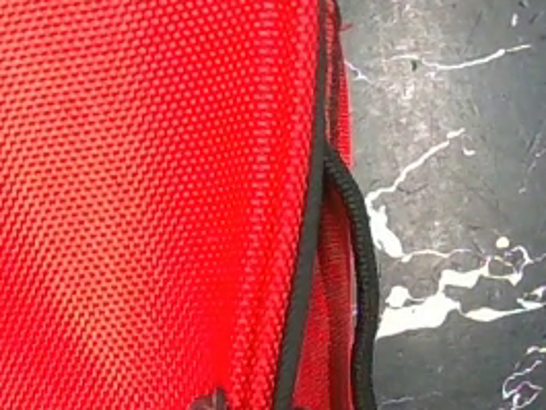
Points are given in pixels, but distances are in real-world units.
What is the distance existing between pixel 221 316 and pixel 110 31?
53 millimetres

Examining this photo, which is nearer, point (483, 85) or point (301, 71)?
point (301, 71)

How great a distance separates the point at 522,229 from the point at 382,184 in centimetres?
5.5

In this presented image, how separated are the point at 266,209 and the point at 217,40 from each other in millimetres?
30

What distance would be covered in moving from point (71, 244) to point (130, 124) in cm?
2.4

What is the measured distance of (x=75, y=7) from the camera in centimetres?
14.7

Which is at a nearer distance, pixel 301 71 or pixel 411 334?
pixel 301 71

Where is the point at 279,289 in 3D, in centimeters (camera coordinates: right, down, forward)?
(0.1, 1.4, 13.2)

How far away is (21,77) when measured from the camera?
149 millimetres

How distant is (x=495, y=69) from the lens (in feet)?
0.987

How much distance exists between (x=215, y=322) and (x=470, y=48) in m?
0.195

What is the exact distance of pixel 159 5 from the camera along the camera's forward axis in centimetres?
14.4

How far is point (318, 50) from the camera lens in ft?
0.449

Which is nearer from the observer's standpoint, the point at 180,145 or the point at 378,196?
the point at 180,145

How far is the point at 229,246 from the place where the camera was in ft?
0.456

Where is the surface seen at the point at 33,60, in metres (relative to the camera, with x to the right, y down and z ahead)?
(-0.043, -0.025, 0.148)

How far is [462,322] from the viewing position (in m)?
0.294

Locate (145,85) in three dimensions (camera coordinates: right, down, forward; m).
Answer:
(-0.022, -0.020, 0.145)

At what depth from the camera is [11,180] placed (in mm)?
149

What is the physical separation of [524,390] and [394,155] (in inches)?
3.91

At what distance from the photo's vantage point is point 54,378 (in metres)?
0.148
